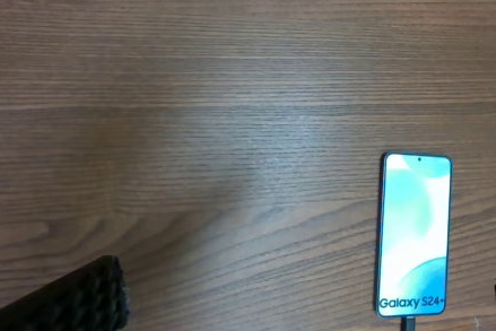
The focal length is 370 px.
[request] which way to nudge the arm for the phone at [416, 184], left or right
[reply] Right!
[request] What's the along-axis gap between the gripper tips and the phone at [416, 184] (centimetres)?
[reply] 23.5cm in the pointing direction.
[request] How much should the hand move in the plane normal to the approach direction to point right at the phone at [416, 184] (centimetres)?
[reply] You'd move 11.1cm right and 11.9cm down.
